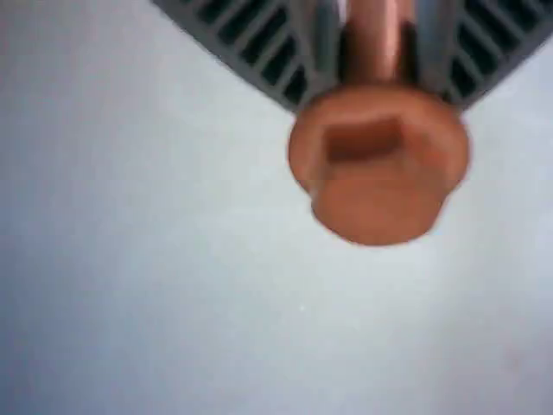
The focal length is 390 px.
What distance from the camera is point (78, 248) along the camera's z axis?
0.186m

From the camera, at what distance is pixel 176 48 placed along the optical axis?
12.7 centimetres

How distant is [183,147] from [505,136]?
0.116m

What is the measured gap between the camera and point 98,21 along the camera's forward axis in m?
0.124

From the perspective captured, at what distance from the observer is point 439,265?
0.578ft

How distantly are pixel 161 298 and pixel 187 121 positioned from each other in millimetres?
103

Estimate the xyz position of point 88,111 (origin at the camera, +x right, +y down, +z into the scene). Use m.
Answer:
(-0.065, -0.033, 0.143)

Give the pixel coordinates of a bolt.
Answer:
(378, 164)

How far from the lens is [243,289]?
195mm

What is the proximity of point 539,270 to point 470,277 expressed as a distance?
2.9 cm

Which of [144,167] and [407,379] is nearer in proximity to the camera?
[144,167]

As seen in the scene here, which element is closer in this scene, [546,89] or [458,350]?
[546,89]

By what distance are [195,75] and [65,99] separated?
0.050m

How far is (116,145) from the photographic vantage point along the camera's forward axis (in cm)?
15.1

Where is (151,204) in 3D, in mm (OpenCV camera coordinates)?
(-49, 1, 167)

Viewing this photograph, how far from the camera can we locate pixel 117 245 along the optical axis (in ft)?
0.600

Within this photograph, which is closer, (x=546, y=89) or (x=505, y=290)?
(x=546, y=89)

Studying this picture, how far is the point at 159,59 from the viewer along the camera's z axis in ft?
0.425
